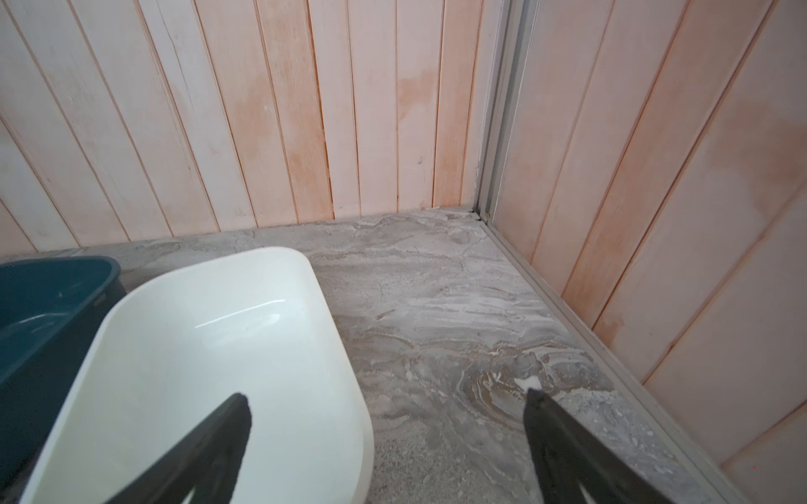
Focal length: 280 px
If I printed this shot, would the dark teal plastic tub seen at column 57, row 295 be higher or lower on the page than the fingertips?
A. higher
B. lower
A
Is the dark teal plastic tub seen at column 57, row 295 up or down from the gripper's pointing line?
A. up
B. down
B
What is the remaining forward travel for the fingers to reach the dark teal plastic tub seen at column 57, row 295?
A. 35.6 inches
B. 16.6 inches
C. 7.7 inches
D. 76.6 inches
C
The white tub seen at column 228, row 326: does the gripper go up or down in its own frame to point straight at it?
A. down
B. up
A
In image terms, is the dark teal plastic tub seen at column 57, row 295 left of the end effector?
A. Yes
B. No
A
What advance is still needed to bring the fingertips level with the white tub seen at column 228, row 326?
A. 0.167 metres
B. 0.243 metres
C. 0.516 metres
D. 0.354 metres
A
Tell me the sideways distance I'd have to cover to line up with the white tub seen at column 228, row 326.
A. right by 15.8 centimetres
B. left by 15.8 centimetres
B
